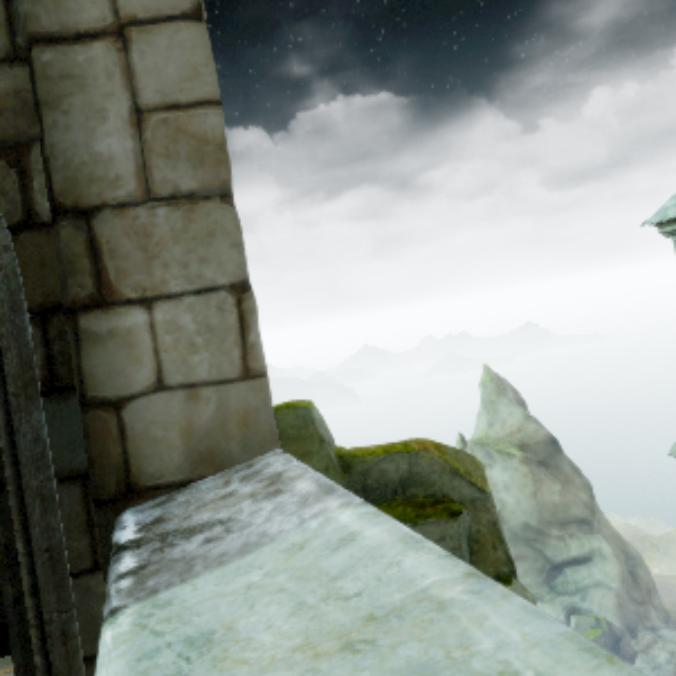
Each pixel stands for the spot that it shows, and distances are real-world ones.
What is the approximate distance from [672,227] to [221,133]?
2020 centimetres

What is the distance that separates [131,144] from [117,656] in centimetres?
191

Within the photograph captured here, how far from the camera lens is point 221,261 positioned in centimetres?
273

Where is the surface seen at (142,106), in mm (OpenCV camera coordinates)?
(-766, -897, 2659)

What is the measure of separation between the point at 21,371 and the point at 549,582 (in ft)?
256

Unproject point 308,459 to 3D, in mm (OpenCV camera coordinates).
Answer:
(-282, 987, 6006)

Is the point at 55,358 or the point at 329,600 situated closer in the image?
the point at 329,600

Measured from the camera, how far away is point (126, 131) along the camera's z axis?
2638 mm

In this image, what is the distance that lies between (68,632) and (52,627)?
75mm

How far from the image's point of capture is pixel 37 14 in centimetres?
255

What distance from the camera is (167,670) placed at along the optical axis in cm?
121

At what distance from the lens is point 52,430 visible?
2.88m

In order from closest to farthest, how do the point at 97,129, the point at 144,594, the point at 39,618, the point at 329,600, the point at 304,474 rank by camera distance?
the point at 329,600, the point at 144,594, the point at 304,474, the point at 97,129, the point at 39,618

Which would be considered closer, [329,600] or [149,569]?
[329,600]

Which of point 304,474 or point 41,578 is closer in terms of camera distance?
point 304,474

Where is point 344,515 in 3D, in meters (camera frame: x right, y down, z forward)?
(0.00, 0.41, 1.71)

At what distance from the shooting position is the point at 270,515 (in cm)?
192

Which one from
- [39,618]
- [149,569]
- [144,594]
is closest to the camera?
[144,594]

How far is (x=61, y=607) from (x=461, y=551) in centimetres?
363

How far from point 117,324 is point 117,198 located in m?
0.48

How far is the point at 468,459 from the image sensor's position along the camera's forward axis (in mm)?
6746

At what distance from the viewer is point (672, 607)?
281 ft

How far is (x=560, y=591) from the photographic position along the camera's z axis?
73451 millimetres
